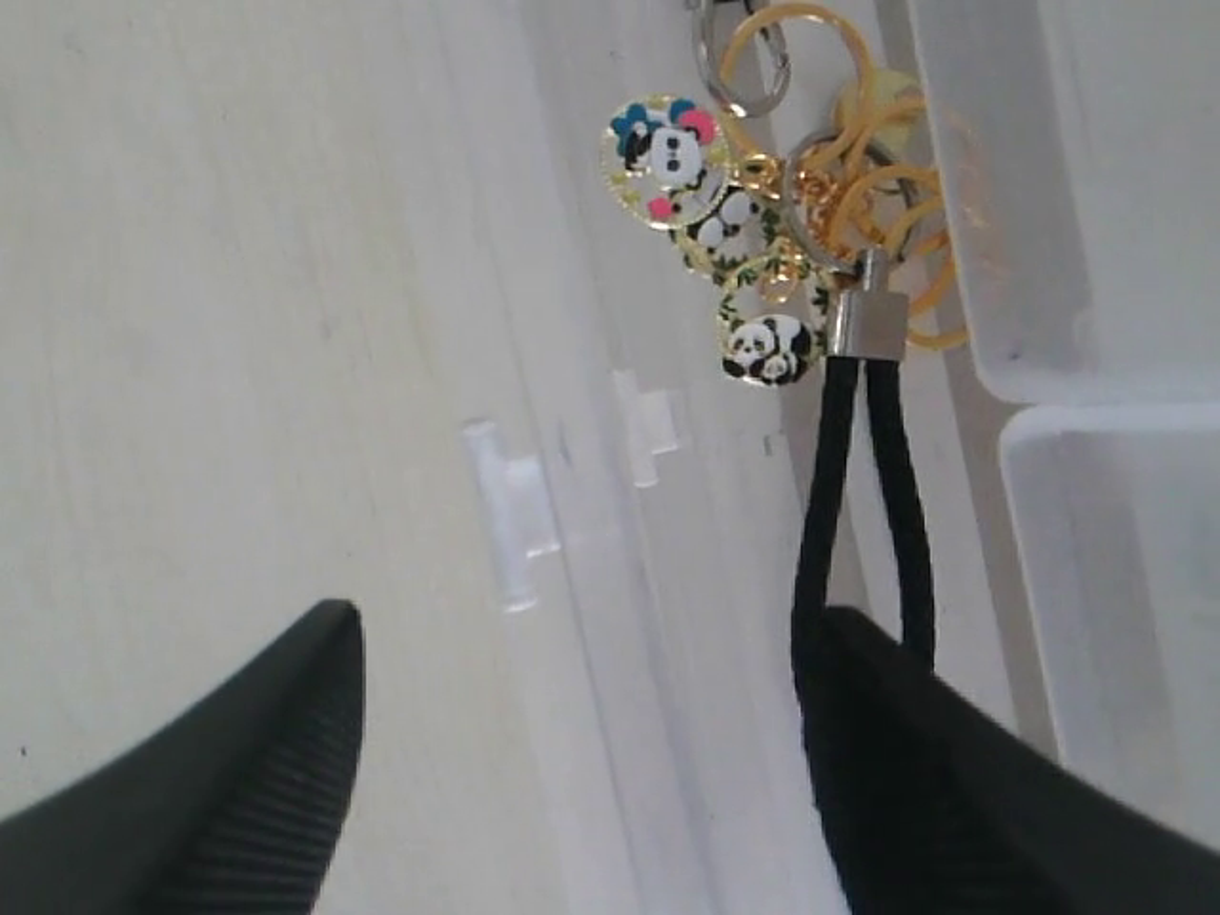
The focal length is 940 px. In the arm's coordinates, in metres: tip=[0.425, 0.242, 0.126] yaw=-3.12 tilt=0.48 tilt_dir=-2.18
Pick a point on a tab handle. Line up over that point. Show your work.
Tab handle: pixel (504, 515)
Going straight down, the gripper lands at: (451, 550)
Error right in the image ≈ 0.014 m
Error up in the image ≈ 0.010 m
Image right, in the arm's axes = (cos(yaw), sin(yaw)) = (cos(-3.12), sin(-3.12)) = (-1.000, -0.022)
Image up, in the arm's axes = (-sin(yaw), cos(yaw)) = (0.022, -1.000)
Move = error right × image right + error up × image up = 0.014 × (-1.000, -0.022) + 0.010 × (0.022, -1.000) = (-0.014, -0.010) m
Goal = tip + move = (0.425, 0.242) + (-0.014, -0.010) = (0.411, 0.232) m
Distance to move = √((-0.014)² + (-0.010)²) = 0.017 m
Lined up to begin with (within 0.02 m)? 0.017 < 0.02, so yes
